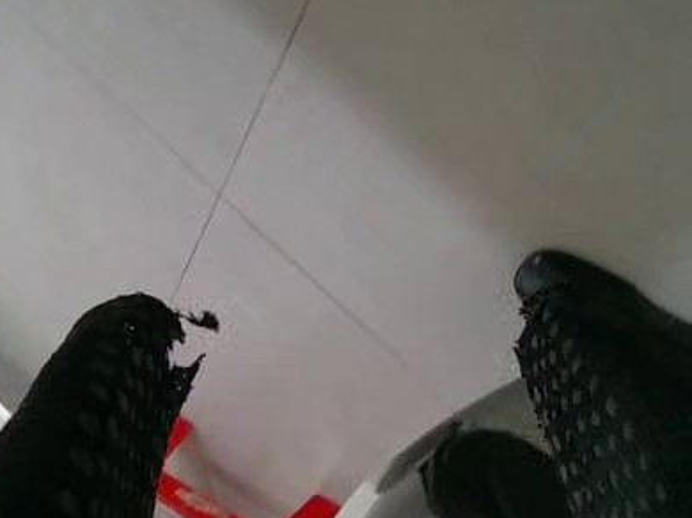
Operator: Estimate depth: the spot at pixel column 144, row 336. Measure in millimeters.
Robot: 85
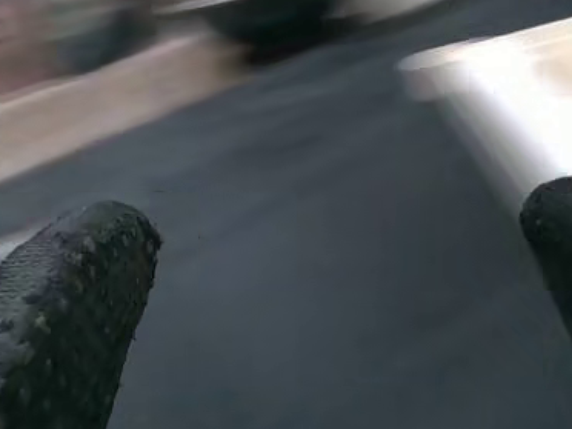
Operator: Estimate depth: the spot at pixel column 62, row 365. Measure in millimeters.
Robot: 69
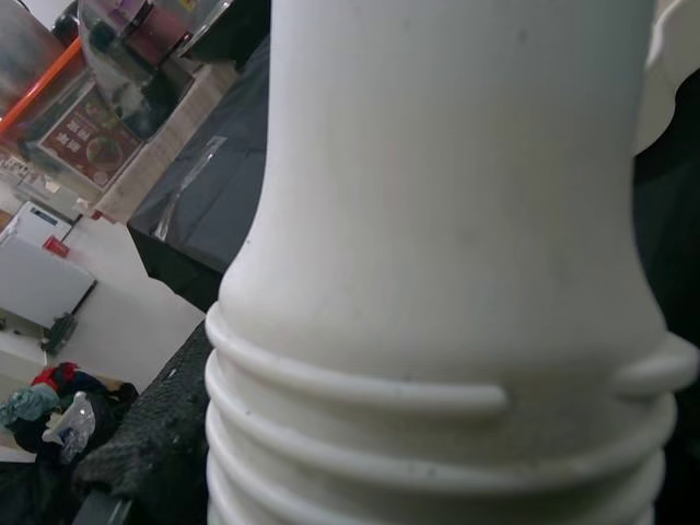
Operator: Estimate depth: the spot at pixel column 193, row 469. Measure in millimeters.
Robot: 65
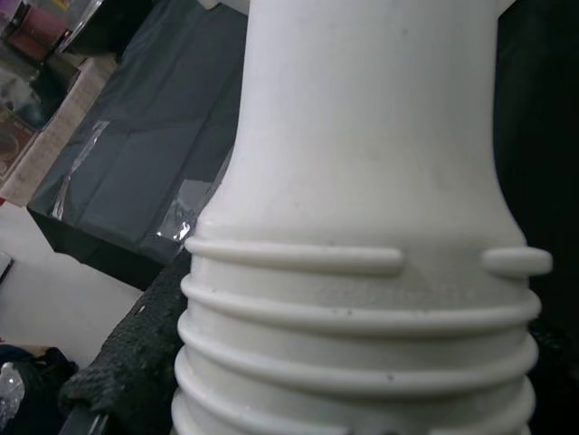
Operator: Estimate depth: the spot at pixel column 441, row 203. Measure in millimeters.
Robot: 61
